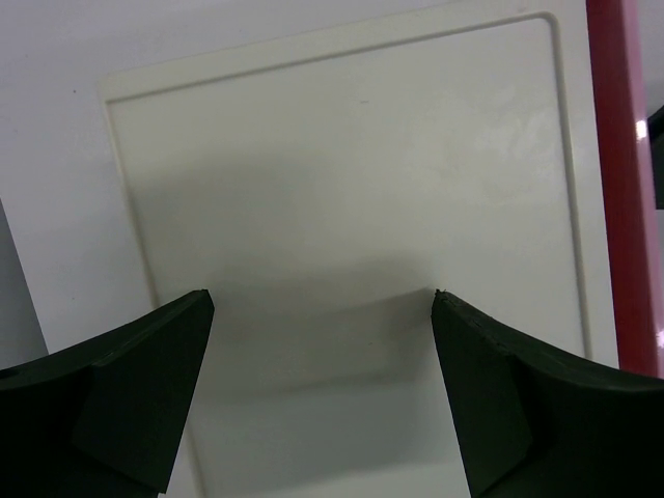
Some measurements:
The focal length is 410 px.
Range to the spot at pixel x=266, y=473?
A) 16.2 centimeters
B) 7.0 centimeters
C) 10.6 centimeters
A)
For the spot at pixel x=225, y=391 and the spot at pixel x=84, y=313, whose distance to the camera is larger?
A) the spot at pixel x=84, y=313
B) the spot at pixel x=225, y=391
A)
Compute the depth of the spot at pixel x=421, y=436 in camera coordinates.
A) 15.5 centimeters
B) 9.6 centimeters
A)
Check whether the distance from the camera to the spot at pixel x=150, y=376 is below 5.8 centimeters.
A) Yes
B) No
B)
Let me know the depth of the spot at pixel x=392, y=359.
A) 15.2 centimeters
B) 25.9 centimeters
A)
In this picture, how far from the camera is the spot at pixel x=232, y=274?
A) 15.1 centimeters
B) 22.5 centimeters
A)
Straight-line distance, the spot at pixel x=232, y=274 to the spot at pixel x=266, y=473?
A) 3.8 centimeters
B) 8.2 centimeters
B)
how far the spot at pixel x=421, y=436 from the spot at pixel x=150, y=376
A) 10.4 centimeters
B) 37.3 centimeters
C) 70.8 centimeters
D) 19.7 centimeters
A)
